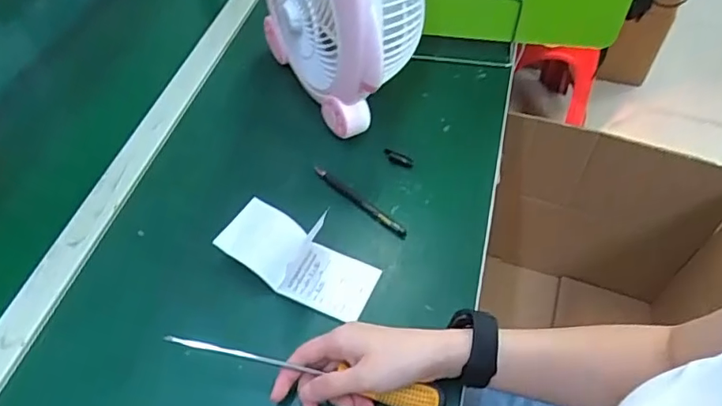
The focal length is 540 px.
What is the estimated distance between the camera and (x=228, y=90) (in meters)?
0.70

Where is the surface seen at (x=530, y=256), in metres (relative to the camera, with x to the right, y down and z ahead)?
(0.379, 0.119, 1.220)

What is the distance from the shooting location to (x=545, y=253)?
1.21m

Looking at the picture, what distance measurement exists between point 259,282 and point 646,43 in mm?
1283

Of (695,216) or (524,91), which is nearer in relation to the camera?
(695,216)

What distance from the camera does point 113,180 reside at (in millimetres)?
628

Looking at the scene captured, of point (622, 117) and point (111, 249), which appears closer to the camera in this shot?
point (111, 249)

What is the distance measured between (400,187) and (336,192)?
7.4cm

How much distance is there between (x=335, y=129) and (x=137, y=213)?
0.24 metres

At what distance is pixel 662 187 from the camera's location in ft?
3.40

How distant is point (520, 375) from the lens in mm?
454

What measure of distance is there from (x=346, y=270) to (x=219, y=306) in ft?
0.42

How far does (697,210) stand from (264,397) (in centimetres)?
94.0

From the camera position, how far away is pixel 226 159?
64.1 cm

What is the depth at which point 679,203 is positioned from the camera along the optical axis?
1051mm

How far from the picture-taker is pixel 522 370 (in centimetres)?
45.4

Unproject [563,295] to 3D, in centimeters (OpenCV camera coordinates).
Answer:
(49.9, 22.7, 134.2)

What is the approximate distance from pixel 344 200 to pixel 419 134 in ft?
0.44

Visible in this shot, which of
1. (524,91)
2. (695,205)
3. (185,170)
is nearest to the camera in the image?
(185,170)

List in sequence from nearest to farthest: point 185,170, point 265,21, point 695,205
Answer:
point 185,170
point 265,21
point 695,205

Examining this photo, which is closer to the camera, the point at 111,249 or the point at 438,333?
the point at 438,333

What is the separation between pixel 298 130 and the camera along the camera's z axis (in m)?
0.67

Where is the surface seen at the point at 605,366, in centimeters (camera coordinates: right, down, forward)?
(20.1, 13.5, 44.7)
